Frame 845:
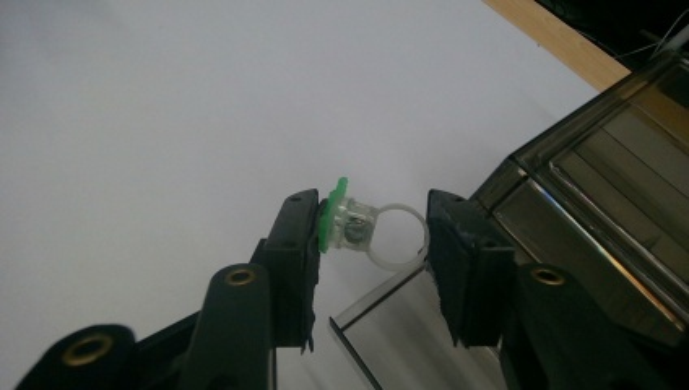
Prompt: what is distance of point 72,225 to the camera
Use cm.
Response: 19.4 centimetres

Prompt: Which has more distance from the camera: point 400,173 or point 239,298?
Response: point 400,173

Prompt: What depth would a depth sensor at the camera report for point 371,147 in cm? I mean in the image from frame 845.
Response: 25.0 centimetres

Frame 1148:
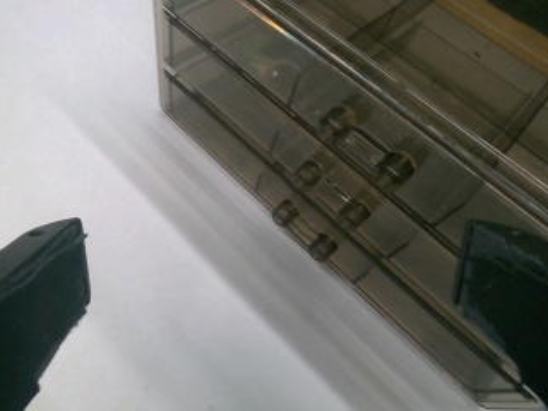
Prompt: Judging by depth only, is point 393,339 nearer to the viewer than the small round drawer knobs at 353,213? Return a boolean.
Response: false

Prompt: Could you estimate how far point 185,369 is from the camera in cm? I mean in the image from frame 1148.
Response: 16.2 centimetres

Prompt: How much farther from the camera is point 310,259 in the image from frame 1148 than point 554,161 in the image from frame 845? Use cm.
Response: 7.1 centimetres

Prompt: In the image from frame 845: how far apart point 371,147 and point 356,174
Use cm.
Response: 2.7 centimetres

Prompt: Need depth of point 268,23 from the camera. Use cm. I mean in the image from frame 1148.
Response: 13.3 centimetres

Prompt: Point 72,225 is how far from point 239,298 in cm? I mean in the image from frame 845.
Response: 18.9 centimetres

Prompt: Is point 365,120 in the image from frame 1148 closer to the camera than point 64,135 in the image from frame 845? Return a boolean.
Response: true

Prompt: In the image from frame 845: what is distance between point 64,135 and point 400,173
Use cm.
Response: 21.7 centimetres

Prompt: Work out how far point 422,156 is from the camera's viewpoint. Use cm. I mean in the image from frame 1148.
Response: 12.5 centimetres

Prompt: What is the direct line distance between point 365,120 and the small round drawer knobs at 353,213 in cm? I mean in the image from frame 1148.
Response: 4.6 centimetres

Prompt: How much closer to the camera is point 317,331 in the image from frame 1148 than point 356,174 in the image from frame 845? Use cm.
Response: 5.4 centimetres

